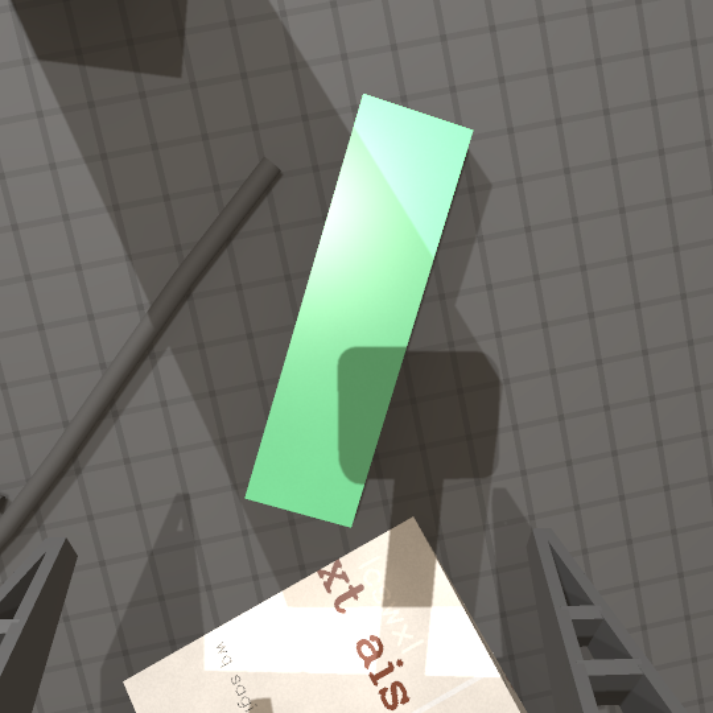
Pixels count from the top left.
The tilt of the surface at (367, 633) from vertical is 73 degrees.
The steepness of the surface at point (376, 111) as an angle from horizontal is 0 degrees.
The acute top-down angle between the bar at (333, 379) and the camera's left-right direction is 73 degrees.
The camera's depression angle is 85 degrees.
